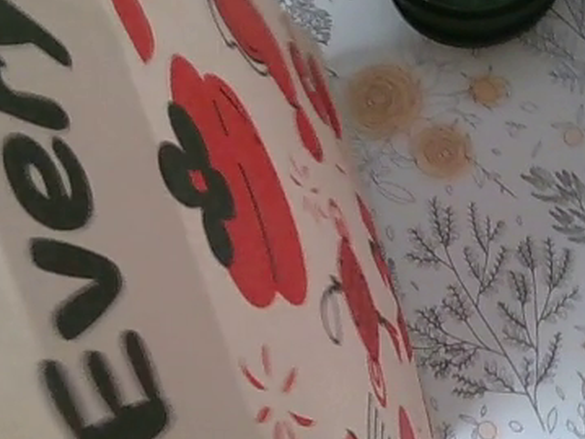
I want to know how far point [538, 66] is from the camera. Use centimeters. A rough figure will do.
31 cm
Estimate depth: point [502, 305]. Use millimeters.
298 mm
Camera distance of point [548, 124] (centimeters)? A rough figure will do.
30 cm
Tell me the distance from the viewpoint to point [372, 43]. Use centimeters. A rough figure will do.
34 cm
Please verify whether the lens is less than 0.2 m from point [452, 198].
no
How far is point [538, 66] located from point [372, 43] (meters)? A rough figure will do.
0.09 m
